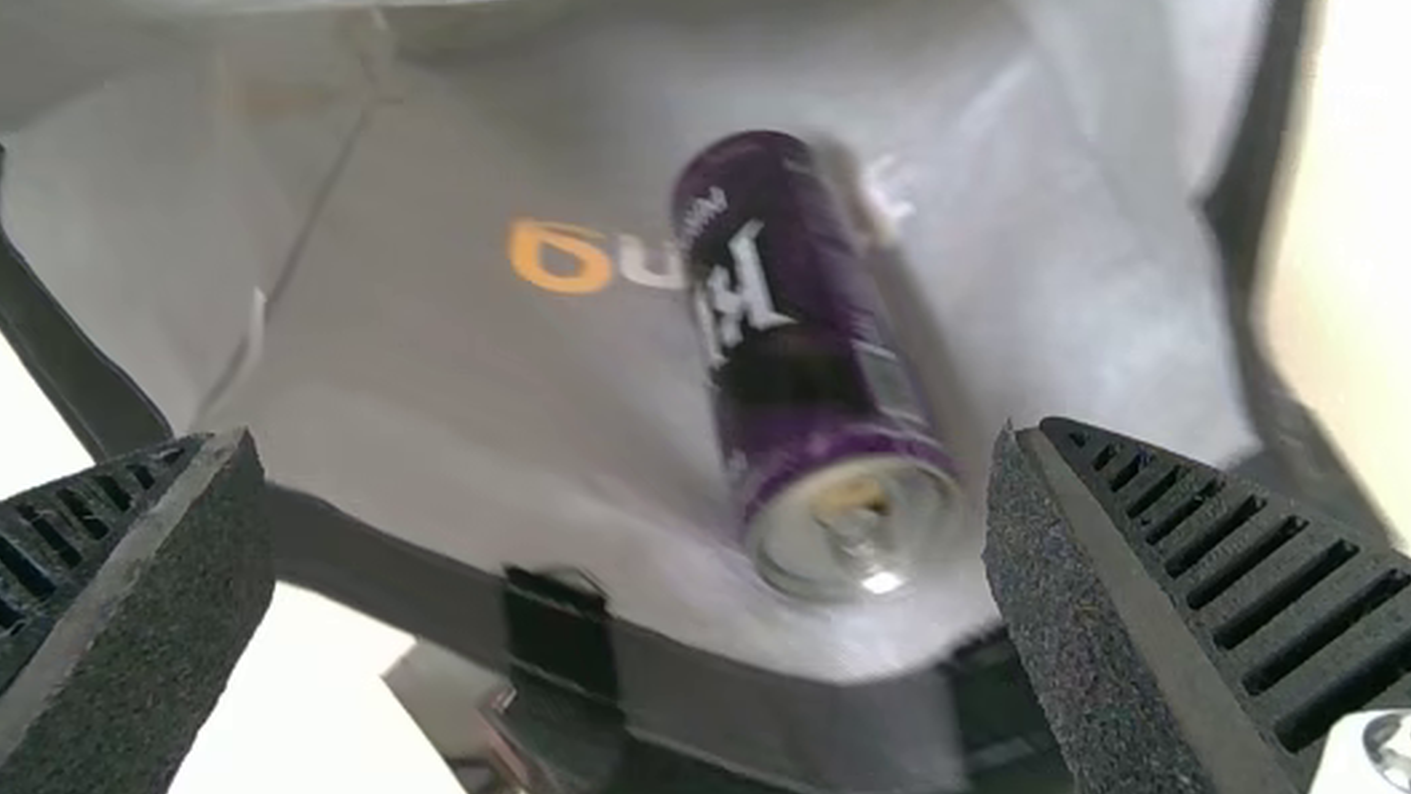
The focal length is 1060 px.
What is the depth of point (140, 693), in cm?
8.5
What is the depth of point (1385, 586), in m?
0.080
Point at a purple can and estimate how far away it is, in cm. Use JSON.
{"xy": [843, 479], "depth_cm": 25.4}
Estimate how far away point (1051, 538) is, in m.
0.098
